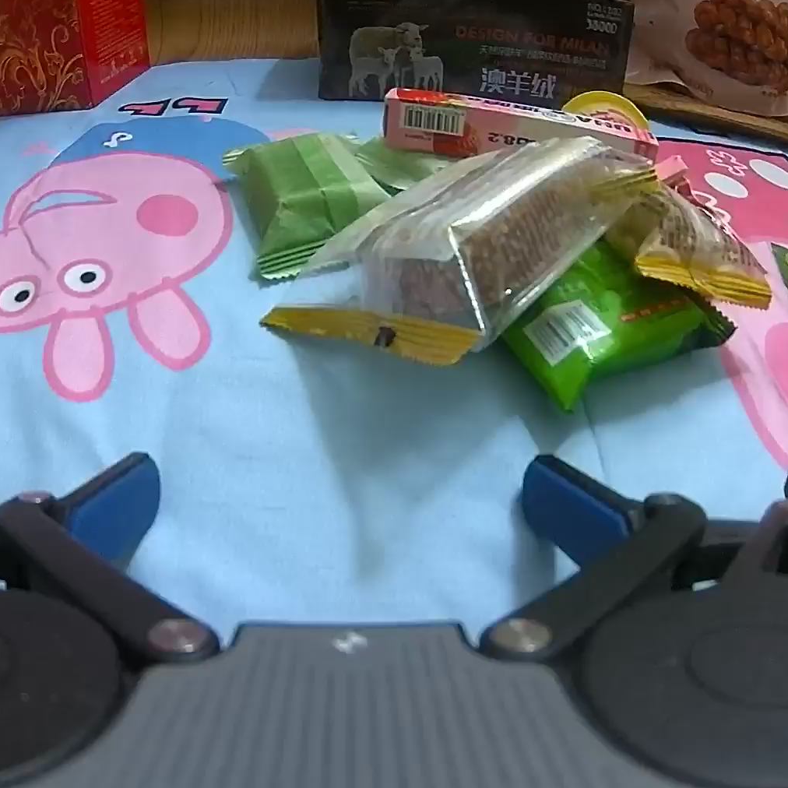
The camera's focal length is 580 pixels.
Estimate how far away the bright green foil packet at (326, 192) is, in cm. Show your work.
Real span ≈ 5.1 cm
Edges: (250, 217), (373, 178)
Apparent span = √((373 − 250)² + (217 − 178)²) = 129 px
Depth = focal length × real span ÷ apparent span = 580 × 5.1 ÷ 129 = 22.9 cm
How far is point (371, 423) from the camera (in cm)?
16.1
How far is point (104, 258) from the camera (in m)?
0.219
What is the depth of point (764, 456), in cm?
14.8
